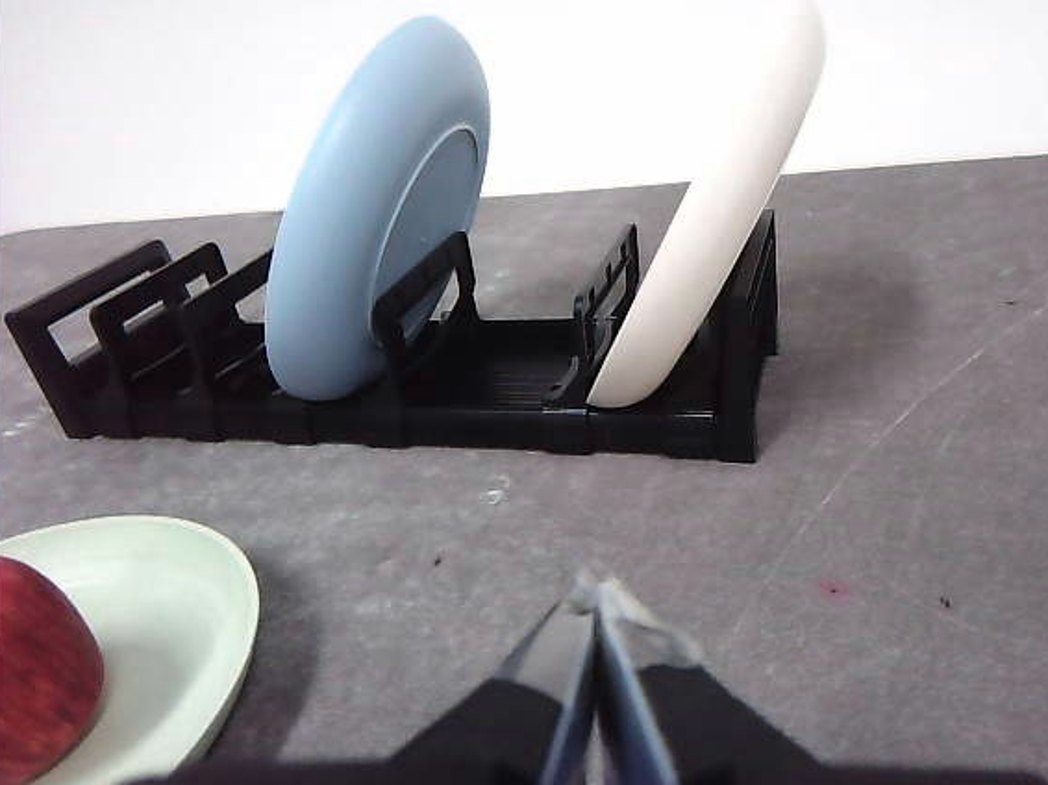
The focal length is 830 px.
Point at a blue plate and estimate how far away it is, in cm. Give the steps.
Pixel: (387, 184)
Endpoints: (284, 388), (466, 42)
Apparent size = sqrt((466 - 284)**2 + (388 - 42)**2) = 391 px
True size ~ 18.1 cm
Distance = focal length * true size / apparent size = 830 * 18.1 / 391 = 38.4 cm
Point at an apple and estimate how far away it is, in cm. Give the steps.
Pixel: (47, 658)
Endpoints: (47, 578), (47, 769)
Apparent size = 769 - 578 = 191 px
True size ~ 6.1 cm
Distance = focal length * true size / apparent size = 830 * 6.1 / 191 = 26.5 cm
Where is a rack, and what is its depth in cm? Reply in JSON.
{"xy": [195, 334], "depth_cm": 43.8}
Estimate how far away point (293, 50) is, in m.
0.765
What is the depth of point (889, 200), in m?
0.635
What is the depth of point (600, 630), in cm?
11.2
